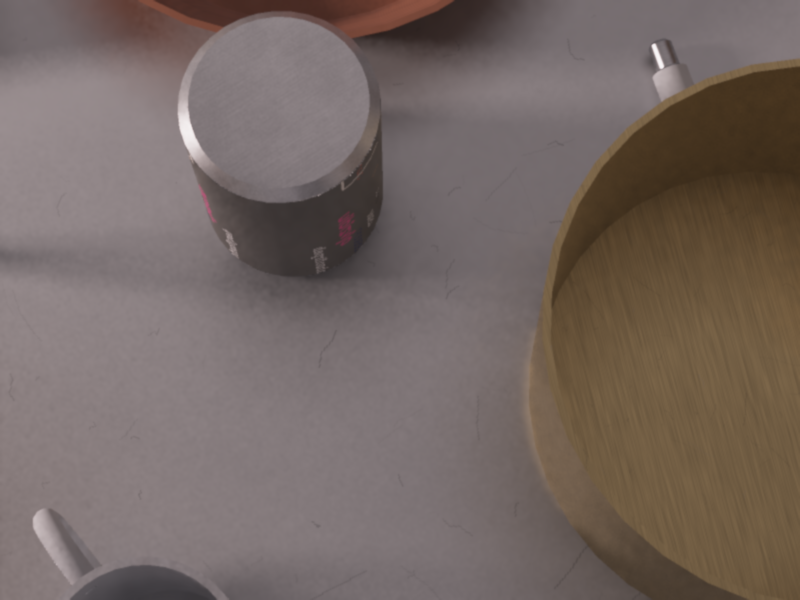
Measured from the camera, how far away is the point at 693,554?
749mm

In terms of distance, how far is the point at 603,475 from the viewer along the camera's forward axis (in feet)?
2.482

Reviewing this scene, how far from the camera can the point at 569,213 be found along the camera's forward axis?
26.31 inches

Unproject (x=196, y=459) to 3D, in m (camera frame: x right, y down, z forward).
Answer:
(-0.082, 0.064, 0.762)

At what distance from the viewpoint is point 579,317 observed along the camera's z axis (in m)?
0.773

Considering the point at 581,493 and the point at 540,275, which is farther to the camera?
the point at 540,275

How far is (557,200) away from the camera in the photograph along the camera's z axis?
0.790 meters

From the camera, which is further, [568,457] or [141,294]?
[141,294]

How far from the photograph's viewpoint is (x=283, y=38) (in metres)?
0.690

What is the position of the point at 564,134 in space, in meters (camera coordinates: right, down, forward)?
(0.069, -0.070, 0.797)

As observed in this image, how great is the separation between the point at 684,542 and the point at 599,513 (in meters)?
0.087

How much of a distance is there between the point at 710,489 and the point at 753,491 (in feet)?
0.056

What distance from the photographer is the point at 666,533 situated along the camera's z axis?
0.751m

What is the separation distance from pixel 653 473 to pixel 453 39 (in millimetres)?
204

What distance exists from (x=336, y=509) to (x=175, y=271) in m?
0.120

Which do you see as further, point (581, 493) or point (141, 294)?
point (141, 294)

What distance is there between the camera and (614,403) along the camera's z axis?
0.764 meters
